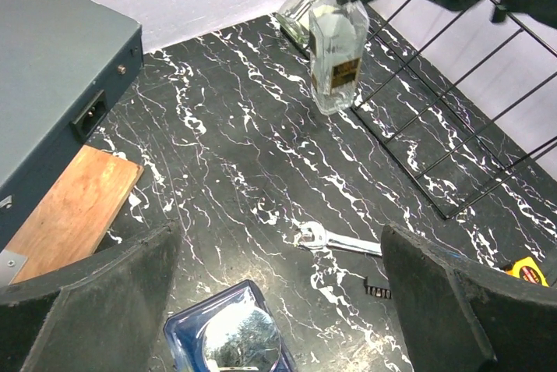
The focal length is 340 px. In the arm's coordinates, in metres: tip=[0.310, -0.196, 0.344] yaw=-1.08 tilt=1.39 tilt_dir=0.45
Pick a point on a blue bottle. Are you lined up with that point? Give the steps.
Blue bottle: pixel (230, 337)
Going straight down, the gripper lands at: (230, 324)
Gap right in the image ≈ -0.017 m
Gap up in the image ≈ -0.043 m
Image right, in the arm's axes = (cos(yaw), sin(yaw)) = (cos(-1.08), sin(-1.08)) = (0.471, -0.882)
Image up, in the arm's axes = (-sin(yaw), cos(yaw)) = (0.882, 0.471)
Move = gap right * image right + gap up * image up = -0.017 * (0.471, -0.882) + (-0.043) * (0.882, 0.471) = (-0.046, -0.005) m
New position = tip + move = (0.310, -0.196) + (-0.046, -0.005) = (0.264, -0.201) m
Length of the move = sqrt((-0.046)^2 + (-0.005)^2) = 0.046 m
Lined up (within 0.02 m)? 0.046 >= 0.02, so no
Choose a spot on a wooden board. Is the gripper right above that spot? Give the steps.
Wooden board: pixel (79, 208)
Going straight down, the gripper lands at: (230, 324)
Gap right in the image ≈ -0.213 m
Gap up in the image ≈ 0.136 m
Image right, in the arm's axes = (cos(yaw), sin(yaw)) = (cos(-1.08), sin(-1.08)) = (0.471, -0.882)
Image up, in the arm's axes = (-sin(yaw), cos(yaw)) = (0.882, 0.471)
Move = gap right * image right + gap up * image up = -0.213 * (0.471, -0.882) + 0.136 * (0.882, 0.471) = (0.020, 0.252) m
New position = tip + move = (0.310, -0.196) + (0.020, 0.252) = (0.330, 0.056) m
Length of the move = sqrt(0.020^2 + 0.252^2) = 0.253 m
Lined up (within 0.02 m)? 0.253 >= 0.02, so no
